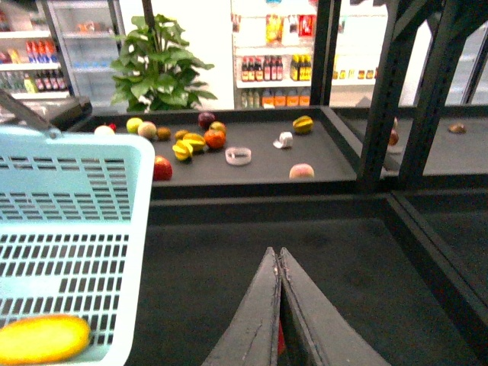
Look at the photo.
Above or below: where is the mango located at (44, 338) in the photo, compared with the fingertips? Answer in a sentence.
The mango located at (44, 338) appears below the fingertips in the photo.
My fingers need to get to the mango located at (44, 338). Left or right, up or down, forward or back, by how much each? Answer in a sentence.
Relative to the jaws and in their own frame, the mango located at (44, 338) is 25.0 centimetres left, 27.2 centimetres down and 14.6 centimetres forward.
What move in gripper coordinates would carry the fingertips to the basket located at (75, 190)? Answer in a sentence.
The fingertips will meet the basket located at (75, 190) after a gripper-frame move of 25.8 centimetres left, 15.8 centimetres down and 30.6 centimetres forward.
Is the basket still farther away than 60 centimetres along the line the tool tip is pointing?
no
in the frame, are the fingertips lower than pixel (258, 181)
Yes.
